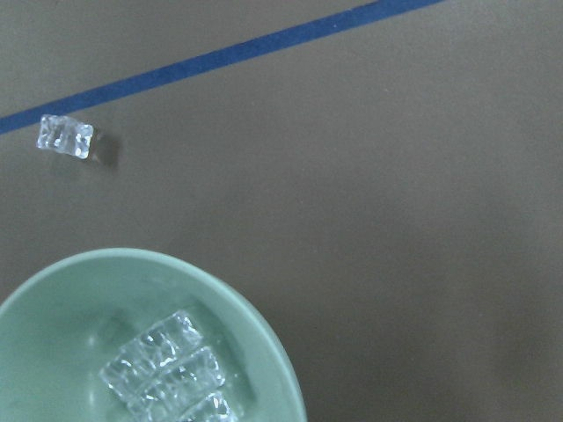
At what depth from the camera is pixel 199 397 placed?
0.18 metres

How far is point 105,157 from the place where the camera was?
8.45 inches

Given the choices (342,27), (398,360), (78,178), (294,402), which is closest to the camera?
(294,402)

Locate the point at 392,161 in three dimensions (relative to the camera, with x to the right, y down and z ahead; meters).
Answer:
(0.049, -0.021, 0.181)

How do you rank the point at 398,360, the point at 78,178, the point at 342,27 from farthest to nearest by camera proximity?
1. the point at 78,178
2. the point at 342,27
3. the point at 398,360

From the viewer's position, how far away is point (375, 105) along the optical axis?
0.18 meters

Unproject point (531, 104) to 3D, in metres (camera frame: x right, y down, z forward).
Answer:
(0.105, -0.044, 0.170)

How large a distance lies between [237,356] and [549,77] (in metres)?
0.18

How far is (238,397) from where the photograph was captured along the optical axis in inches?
7.02

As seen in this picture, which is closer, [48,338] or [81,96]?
[48,338]

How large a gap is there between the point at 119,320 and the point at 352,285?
0.11 m

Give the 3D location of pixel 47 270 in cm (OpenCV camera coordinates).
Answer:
(-9.0, 2.3, 15.6)

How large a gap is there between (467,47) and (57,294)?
0.664 feet

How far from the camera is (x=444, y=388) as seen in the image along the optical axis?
16.5 centimetres

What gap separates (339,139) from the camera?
187 mm

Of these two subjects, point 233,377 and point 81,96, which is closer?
point 233,377

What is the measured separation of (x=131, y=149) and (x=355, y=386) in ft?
0.52

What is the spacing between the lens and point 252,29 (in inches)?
8.03

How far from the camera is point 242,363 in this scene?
0.18 meters

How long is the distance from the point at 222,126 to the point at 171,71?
0.04m

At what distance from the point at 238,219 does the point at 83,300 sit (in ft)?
0.25

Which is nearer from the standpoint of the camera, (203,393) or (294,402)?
(294,402)

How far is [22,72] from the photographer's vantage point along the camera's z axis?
23.5 cm
